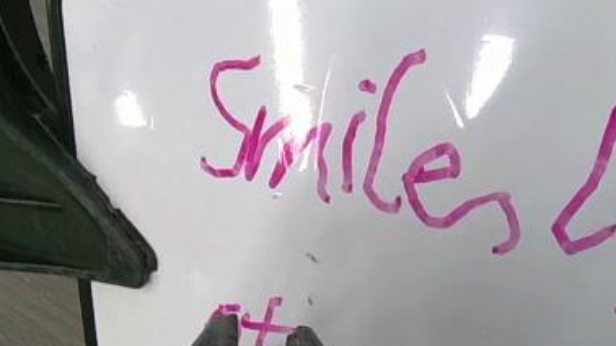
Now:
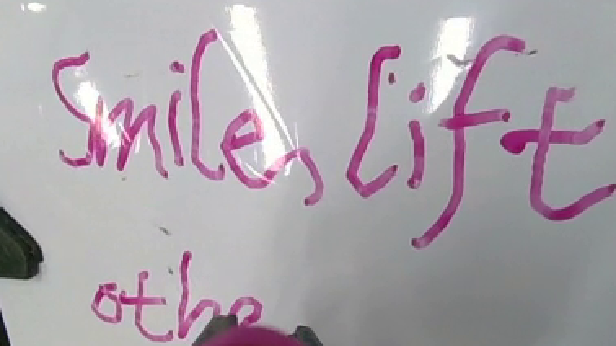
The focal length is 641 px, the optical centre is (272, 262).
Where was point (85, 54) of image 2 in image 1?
[256, 58]
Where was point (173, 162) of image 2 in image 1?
[340, 187]
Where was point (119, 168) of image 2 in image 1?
[271, 186]
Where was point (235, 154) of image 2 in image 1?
[418, 188]
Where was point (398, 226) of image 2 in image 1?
[603, 289]
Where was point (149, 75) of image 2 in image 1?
[330, 91]
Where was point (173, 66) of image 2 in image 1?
[363, 84]
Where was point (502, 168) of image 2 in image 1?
out of view
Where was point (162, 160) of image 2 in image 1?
[326, 184]
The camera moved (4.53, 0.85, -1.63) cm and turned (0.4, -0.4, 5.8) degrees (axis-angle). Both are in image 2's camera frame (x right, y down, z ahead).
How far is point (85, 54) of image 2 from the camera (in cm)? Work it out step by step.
Same point in image 1: (256, 58)
Lens distortion: small
With the camera's turn undone = (256, 58) rotated by (-0.4, 0.4, -5.8) degrees = (240, 65)
Shift in x = 240 - 85 = 155 px
Pixels from centre = 240 - 272 = -32 px
Depth = (focal length * move right - pixels from centre * move ahead) / shift = (641 * 4.53 - (-32) * (-1.63)) / 155 = (2903.73 - 52.16) / 155 = 2851.57 / 155 = 18.4 cm
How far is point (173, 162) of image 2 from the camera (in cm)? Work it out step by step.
Same point in image 1: (340, 187)
Lens distortion: small
With the camera's turn undone = (340, 187) rotated by (-0.4, 0.4, -5.8) degrees = (337, 185)
Shift in x = 337 - 173 = 164 px
Pixels from centre = 337 - 272 = 65 px
Depth = (focal length * move right - pixels from centre * move ahead) / shift = (641 * 4.53 - 65 * (-1.63)) / 164 = (2903.73 - (-105.95)) / 164 = 3009.68 / 164 = 18.4 cm
